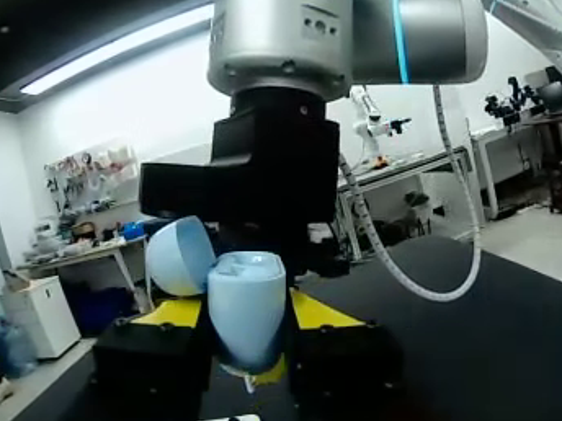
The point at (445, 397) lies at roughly 0.24 metres from the camera.
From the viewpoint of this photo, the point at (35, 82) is 2.61 metres away.
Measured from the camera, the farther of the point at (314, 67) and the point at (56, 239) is the point at (56, 239).
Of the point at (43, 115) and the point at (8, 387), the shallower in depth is the point at (8, 387).
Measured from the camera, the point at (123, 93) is 3.10 metres away.
